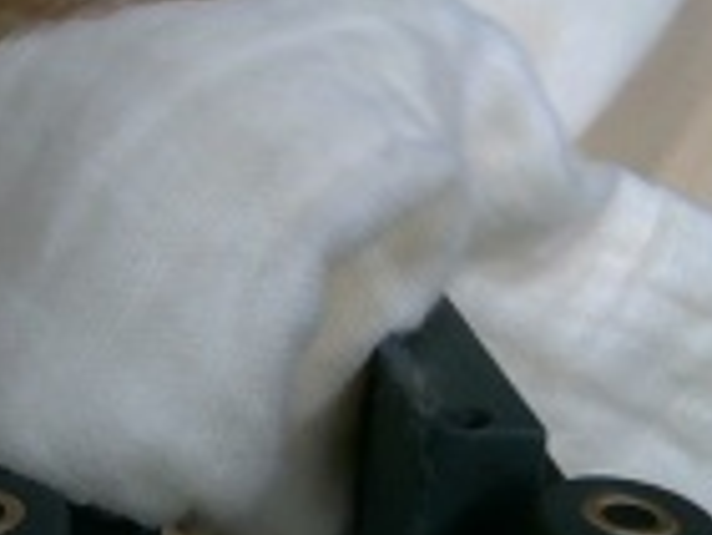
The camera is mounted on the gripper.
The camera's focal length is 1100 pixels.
Query: How far into the scene is the point at (x=78, y=108), counting from the camera?
Result: The estimated depth of the point at (x=78, y=108) from the camera is 0.093 metres.
Query: what's the real distance the point at (x=623, y=305) to the point at (x=53, y=401)
Result: As the crow flies, the point at (x=623, y=305) to the point at (x=53, y=401) is 0.089 metres.
Query: What distance separates the point at (x=53, y=401) from the camera?
Result: Along the camera's viewing axis, the point at (x=53, y=401) is 0.084 metres out.
Query: Which object has the greater depth, the point at (x=325, y=22) or the point at (x=628, y=128)?
Result: As for the point at (x=325, y=22) and the point at (x=628, y=128), the farther away is the point at (x=628, y=128).
Query: What distance separates the point at (x=320, y=461) from the camera?
Result: From where the picture was taken, the point at (x=320, y=461) is about 0.093 metres away.
Query: Which is at less depth: the point at (x=623, y=305) or the point at (x=436, y=199)?
Result: From the camera's viewpoint, the closer of the point at (x=623, y=305) and the point at (x=436, y=199) is the point at (x=436, y=199).
Query: Distance, the point at (x=628, y=128) to the point at (x=325, y=22)?
Result: The segment joining the point at (x=628, y=128) and the point at (x=325, y=22) has a length of 0.111 metres.
